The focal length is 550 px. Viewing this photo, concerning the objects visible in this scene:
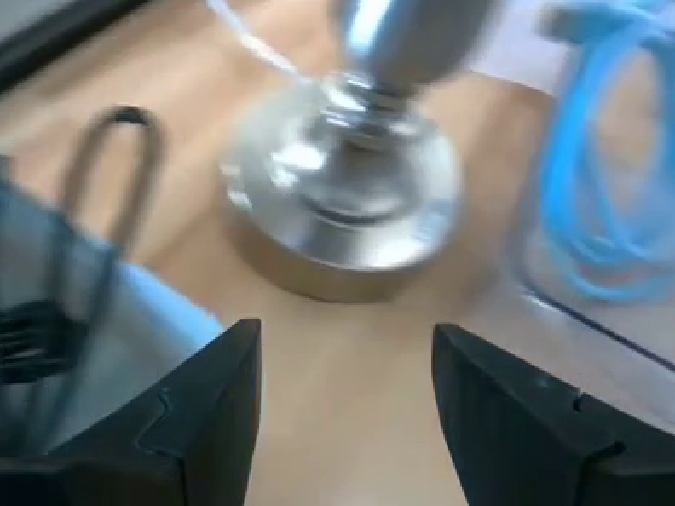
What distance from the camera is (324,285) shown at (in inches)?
10.74

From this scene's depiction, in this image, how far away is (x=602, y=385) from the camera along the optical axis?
0.301 m

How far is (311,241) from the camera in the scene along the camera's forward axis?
26.2cm

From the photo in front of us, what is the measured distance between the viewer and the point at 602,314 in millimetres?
323

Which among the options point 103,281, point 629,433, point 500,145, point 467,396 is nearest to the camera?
point 629,433

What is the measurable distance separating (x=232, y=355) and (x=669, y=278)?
33.9 cm

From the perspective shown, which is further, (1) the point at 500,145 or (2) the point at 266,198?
(1) the point at 500,145

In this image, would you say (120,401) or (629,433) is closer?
(629,433)

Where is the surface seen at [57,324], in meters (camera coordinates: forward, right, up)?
(0.194, -0.103, -0.026)

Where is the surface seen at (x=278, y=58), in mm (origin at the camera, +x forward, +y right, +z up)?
(362, -40, 129)

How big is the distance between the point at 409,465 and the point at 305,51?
267 millimetres

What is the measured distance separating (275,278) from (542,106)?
24.4cm

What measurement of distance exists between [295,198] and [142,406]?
20.5cm

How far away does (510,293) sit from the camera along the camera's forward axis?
31.5 cm

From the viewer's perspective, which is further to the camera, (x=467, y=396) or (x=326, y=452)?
(x=326, y=452)

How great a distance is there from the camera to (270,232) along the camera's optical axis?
0.261 meters

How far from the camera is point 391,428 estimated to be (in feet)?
0.857

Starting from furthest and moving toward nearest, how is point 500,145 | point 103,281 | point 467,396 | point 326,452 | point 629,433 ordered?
1. point 500,145
2. point 326,452
3. point 103,281
4. point 467,396
5. point 629,433

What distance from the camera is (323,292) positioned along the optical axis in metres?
0.278

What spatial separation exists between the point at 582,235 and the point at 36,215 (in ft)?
0.952

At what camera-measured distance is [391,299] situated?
0.969ft

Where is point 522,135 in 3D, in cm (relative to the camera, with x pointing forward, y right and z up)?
(38.0, 12.4, 7.9)

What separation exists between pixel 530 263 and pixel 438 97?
130 millimetres
